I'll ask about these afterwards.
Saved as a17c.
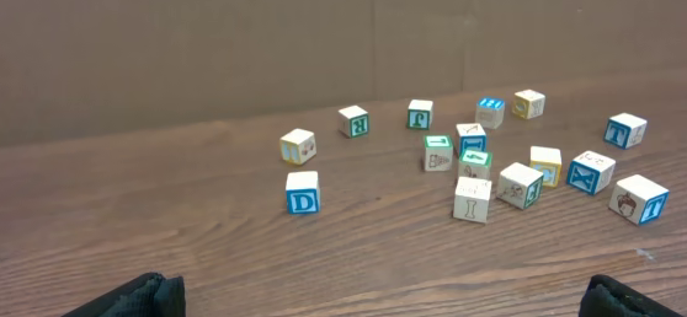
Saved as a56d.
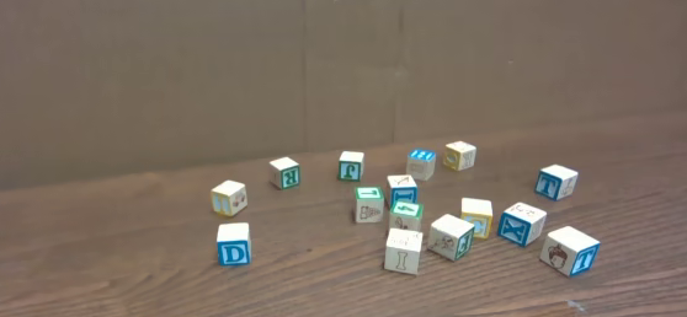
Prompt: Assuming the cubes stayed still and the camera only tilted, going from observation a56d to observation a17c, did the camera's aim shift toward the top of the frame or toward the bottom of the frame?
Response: toward the bottom of the frame

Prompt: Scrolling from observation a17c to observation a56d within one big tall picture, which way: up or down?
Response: up

